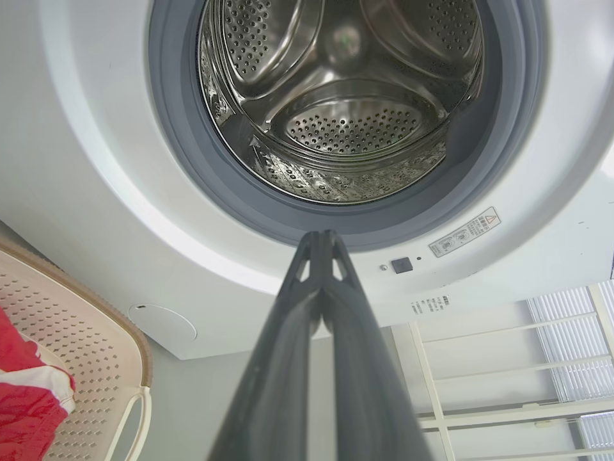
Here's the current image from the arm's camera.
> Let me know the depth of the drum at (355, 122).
It's about 26.6 inches away.
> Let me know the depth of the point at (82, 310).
It's about 15.3 inches away.
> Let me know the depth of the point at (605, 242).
It's about 12.0 inches away.
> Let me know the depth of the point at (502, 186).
It's about 11.9 inches away.
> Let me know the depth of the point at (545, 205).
It's about 11.8 inches away.
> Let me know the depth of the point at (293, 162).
It's about 27.4 inches away.
